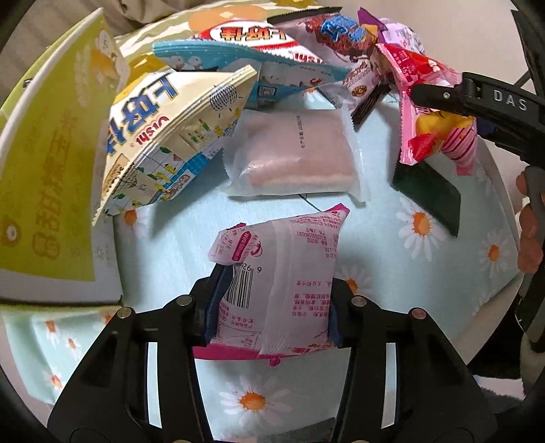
Input: Find the distance between the small white-and-pink snack packet at pixel (279, 283) and the camera. Answer in a sentence. (Use "unknown" if it's out of view.)
Output: I'd estimate 88 mm.
Input: Give the pixel coordinates of a frosted pink packet. (Use "unknown" if it's out of view.)
Output: (299, 156)
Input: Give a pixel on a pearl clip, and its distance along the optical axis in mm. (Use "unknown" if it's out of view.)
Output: unknown
Input: Tell me how far into the scene the daisy-print cloth at pixel (392, 259) sits, measured from the camera. Tell me briefly. (Use "unknown" if it's out of view.)
Output: Approximately 150 mm.
